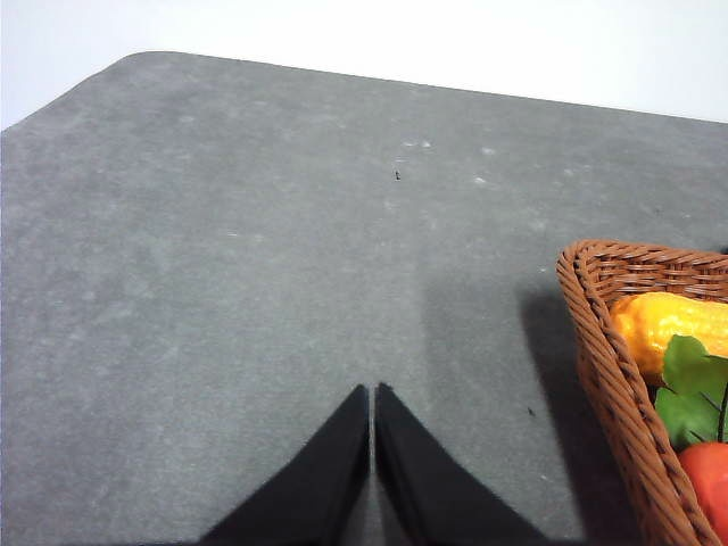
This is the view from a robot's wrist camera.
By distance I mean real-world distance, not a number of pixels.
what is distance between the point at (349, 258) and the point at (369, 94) About 36.1 centimeters.
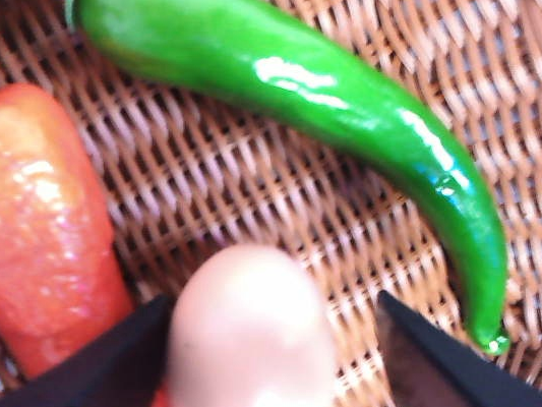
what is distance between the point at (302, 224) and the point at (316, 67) About 5.3 centimeters.
